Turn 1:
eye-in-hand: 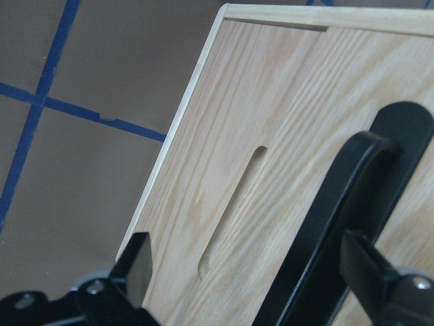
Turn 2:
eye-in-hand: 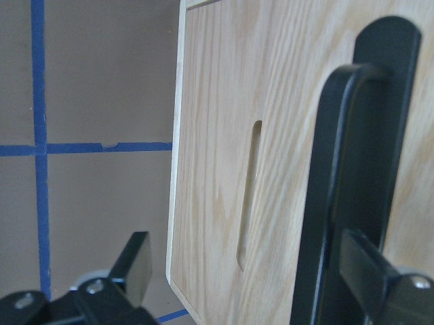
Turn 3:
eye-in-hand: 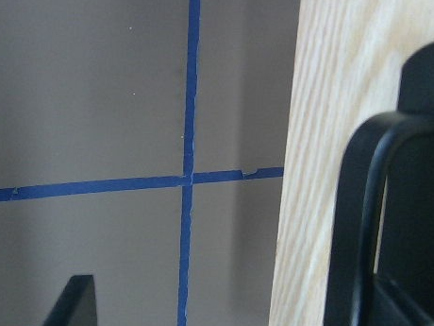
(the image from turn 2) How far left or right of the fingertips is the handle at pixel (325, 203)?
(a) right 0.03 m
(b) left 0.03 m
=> a
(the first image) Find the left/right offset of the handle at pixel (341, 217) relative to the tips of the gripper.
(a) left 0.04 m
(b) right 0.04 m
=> b
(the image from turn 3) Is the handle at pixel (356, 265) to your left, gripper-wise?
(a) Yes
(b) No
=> b
